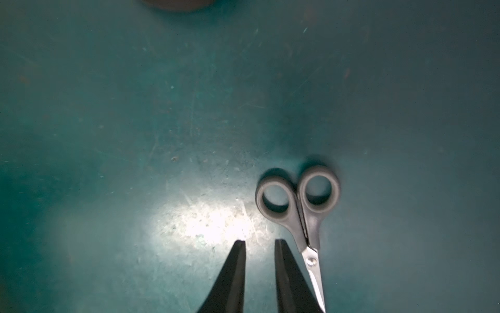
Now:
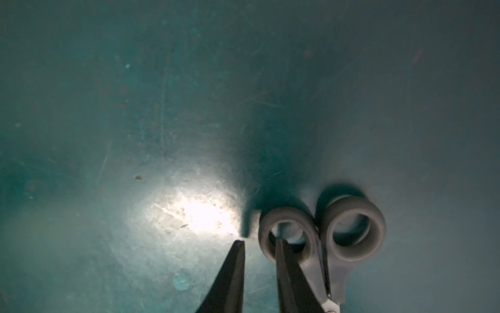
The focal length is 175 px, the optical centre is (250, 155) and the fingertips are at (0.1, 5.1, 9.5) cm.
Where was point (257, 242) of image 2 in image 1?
[255, 204]
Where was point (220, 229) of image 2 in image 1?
[229, 195]
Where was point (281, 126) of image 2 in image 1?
[266, 120]
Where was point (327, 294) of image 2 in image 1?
[307, 244]
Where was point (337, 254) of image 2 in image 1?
[310, 208]
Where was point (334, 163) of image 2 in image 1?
[306, 144]
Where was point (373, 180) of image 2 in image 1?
[331, 154]
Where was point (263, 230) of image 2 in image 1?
[257, 190]
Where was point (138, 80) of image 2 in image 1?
[178, 95]
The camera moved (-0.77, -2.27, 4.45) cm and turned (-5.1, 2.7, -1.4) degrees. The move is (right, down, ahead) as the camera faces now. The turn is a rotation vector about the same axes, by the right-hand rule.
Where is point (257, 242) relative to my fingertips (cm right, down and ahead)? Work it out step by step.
Match in image 1: (255, 204)
Lens distortion: small
With the camera's turn undone = (255, 204) rotated by (5.1, -2.7, 1.4) degrees = (246, 188)
Shift in y = 188 − 242 = -54 px
Pixels from centre = 188 − 155 = 33 px
Depth = (focal length × move down − pixels from centre × move ahead) ÷ shift = (175 × (-2.27) − 33 × 4.45) ÷ (-54) = (-397.25 − 146.85) ÷ (-54) = -544.1 ÷ (-54) = 10.1 cm
Right of the camera ≈ 0.4 cm
Down from the camera ≈ 4.7 cm
From the fingertips = (right, down, depth) − fingertips = (0.4, 4.7, 10.1) − (0.1, 5.1, 9.5) = (0.3, -0.4, 0.6) cm
Would the fingertips close on that exact spot? maybe
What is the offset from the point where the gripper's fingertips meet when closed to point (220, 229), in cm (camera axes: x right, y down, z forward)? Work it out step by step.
Match in image 1: (229, 195)
Lens distortion: small
With the camera's turn undone = (229, 195) rotated by (5.1, -2.7, 1.4) degrees = (220, 178)
Shift in y = 178 − 229 = -51 px
Pixels from centre = 178 − 155 = 23 px
Depth = (focal length × move down − pixels from centre × move ahead) ÷ shift = (175 × (-2.27) − 23 × 4.45) ÷ (-51) = (-397.25 − 102.35) ÷ (-51) = -499.6 ÷ (-51) = 9.8 cm
Right of the camera ≈ -1.7 cm
Down from the camera ≈ 3.9 cm
From the fingertips = (right, down, depth) − fingertips = (-1.7, 3.9, 9.8) − (0.1, 5.1, 9.5) = (-1.8, -1.2, 0.3) cm
Would the fingertips close on that exact spot? maybe
